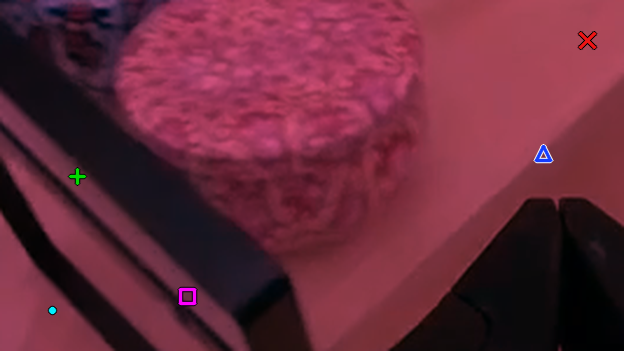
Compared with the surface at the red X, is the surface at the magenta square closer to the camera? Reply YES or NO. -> YES.
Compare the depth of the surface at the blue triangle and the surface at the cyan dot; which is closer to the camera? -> The surface at the blue triangle.
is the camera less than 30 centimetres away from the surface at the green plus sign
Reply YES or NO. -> YES.
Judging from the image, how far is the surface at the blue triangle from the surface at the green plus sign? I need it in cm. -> 10.3 centimetres.
